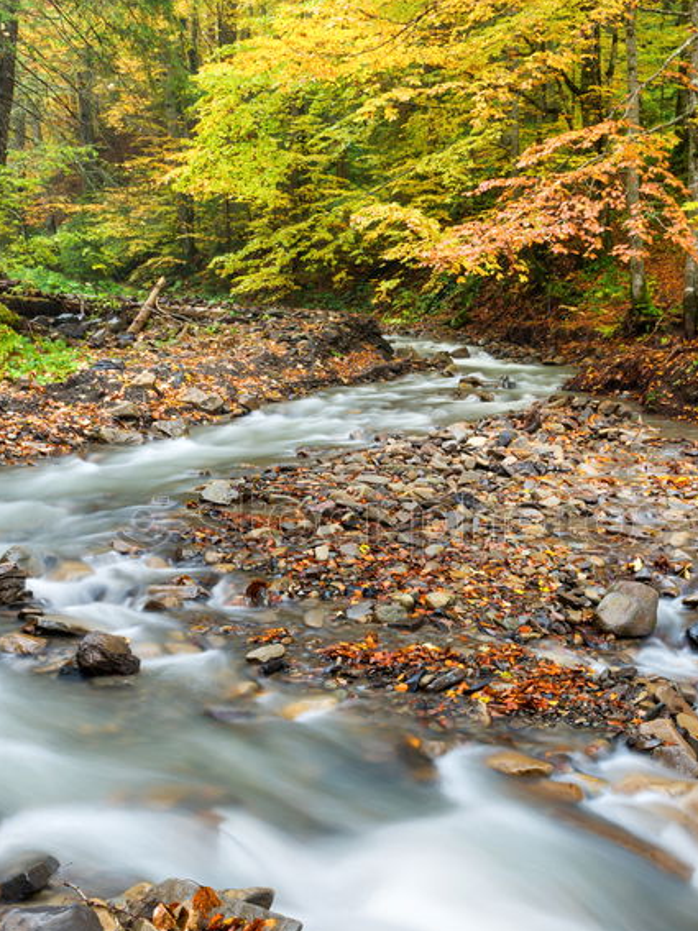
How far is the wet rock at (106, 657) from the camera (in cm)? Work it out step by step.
Endpoints: (72, 657), (139, 658)
Real size ≈ 39.1 cm
Size in pixels = √((139 - 72)² + (658 - 657)²) = 67 px
Focal length ≈ 870 px
Distance from the camera = focal length × real size / size in pixels = 870 × 39.1 / 67 = 507.7 cm
